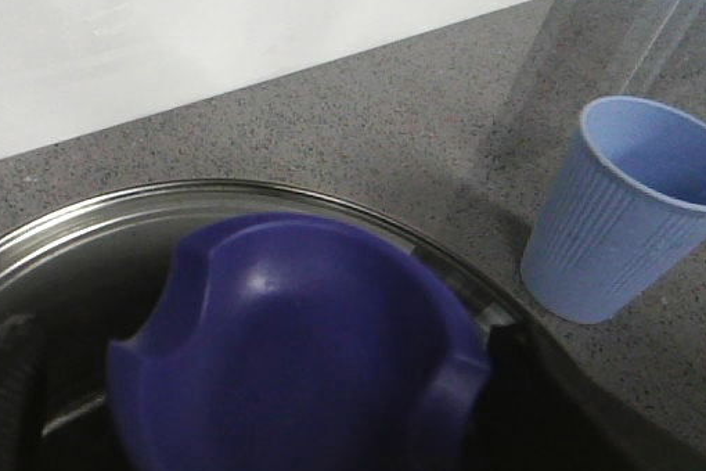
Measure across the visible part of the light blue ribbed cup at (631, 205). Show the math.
Actual size ~ 12.0 cm
Edges: (584, 321), (672, 109)
Size in pixels = sqrt((672 - 584)**2 + (321 - 109)**2) = 230 px
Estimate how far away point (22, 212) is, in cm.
36.8
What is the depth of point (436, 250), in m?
0.198
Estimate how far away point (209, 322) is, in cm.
11.5
